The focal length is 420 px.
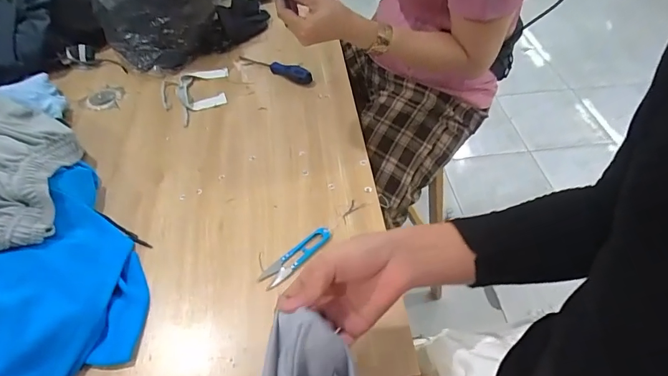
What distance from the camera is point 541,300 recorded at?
479mm

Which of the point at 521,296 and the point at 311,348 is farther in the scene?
the point at 521,296

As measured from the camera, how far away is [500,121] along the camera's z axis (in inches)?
77.86

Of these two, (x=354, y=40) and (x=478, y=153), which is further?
(x=478, y=153)

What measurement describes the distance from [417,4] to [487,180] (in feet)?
4.14

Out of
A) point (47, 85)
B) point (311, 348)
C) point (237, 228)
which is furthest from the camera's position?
point (47, 85)

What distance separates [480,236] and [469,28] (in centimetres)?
35.6

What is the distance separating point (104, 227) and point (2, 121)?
23.7 centimetres

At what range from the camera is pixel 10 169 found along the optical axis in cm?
56.7

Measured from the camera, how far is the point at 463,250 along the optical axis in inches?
16.64

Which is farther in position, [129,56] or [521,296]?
[129,56]

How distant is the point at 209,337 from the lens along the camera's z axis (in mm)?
519

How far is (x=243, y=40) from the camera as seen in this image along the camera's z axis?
38.72 inches

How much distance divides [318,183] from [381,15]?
0.38 meters

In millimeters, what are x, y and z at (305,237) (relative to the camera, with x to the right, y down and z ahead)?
(-42, 72, 607)

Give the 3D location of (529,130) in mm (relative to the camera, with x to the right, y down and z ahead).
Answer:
(932, -275, 1984)

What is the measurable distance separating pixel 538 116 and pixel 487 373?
190.2 cm

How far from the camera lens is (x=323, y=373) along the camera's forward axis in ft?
1.26

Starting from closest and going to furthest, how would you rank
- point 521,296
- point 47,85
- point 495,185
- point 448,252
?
point 448,252, point 521,296, point 47,85, point 495,185

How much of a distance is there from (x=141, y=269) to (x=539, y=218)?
513 millimetres

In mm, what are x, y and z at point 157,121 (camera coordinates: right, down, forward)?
(-344, -130, 813)

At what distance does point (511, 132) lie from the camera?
1.95 metres

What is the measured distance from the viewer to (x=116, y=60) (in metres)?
0.93
